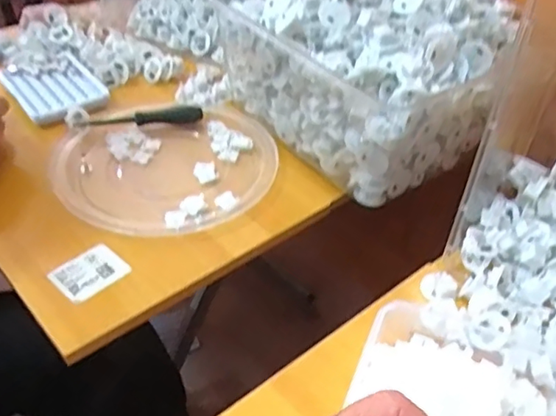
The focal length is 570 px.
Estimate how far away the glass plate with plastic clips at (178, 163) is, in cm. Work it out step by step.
Opposite edges: (53, 191), (279, 156)
Real size ≈ 24.8 cm
Size in the image = sqrt((279 - 53)^2 + (191 - 156)^2) = 229 px
Distance = focal length * real size / size in the image = 570 * 24.8 / 229 = 61.7 cm
